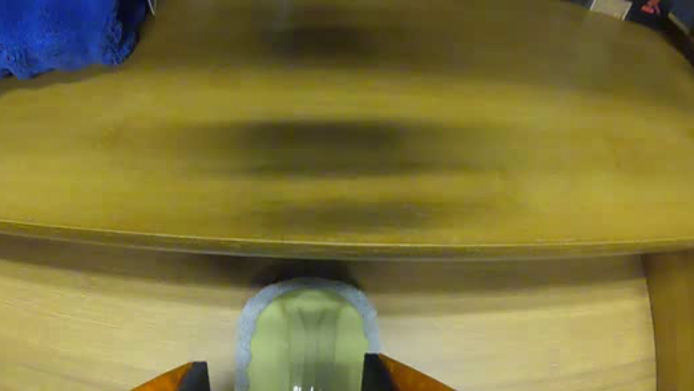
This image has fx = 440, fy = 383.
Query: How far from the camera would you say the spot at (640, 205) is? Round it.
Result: It's 15 centimeters away.
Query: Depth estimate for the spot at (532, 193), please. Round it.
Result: Approximately 15 centimeters.
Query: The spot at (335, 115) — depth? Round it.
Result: About 17 centimeters.
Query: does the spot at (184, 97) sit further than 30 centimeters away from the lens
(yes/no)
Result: no
